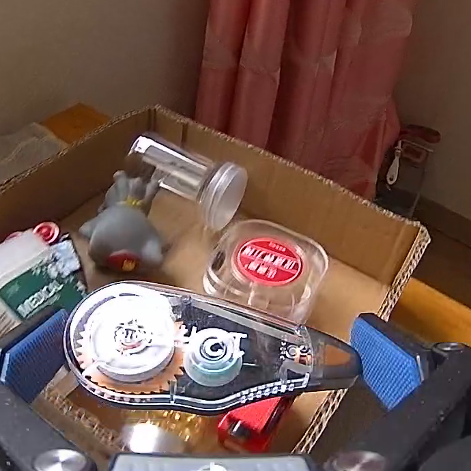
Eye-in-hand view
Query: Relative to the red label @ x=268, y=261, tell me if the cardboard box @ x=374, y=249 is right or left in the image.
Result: right
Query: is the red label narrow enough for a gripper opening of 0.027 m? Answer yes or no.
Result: no
